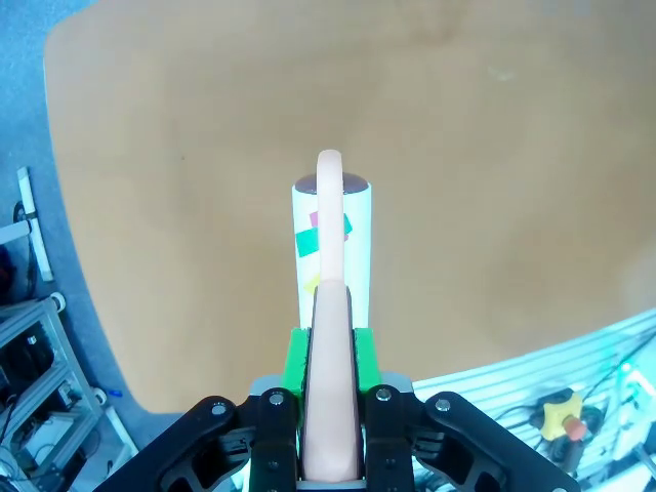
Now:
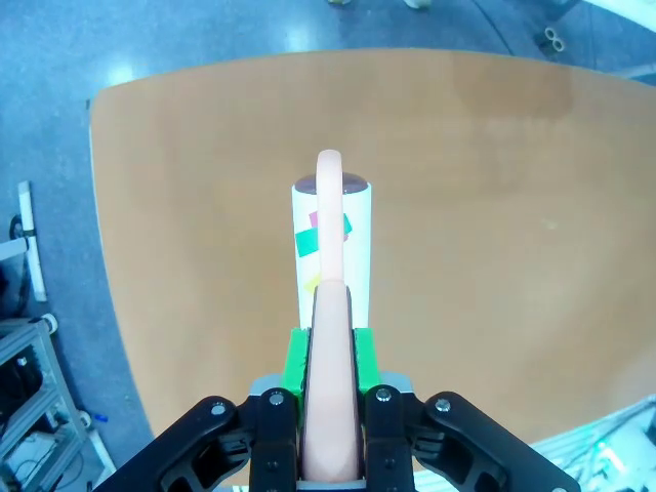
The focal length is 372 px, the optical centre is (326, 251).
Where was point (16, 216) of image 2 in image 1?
[19, 202]
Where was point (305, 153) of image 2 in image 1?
[221, 31]
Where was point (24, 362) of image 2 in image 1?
[33, 341]
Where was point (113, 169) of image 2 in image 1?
[61, 87]
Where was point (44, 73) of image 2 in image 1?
[32, 64]
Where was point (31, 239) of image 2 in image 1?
[33, 221]
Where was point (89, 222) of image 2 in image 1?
hidden
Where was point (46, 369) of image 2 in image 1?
[56, 346]
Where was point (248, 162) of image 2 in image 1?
[170, 50]
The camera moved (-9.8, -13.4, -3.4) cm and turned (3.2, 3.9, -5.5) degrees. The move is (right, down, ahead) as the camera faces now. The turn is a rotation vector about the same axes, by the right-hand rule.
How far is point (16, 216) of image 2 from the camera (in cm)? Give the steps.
Match in image 1: (19, 202)
Lens distortion: too large to triangulate
Estimated depth ≈ 116.2 cm
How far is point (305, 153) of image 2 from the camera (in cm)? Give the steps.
Match in image 1: (221, 31)
Lens distortion: too large to triangulate
Estimated depth ≈ 40.0 cm
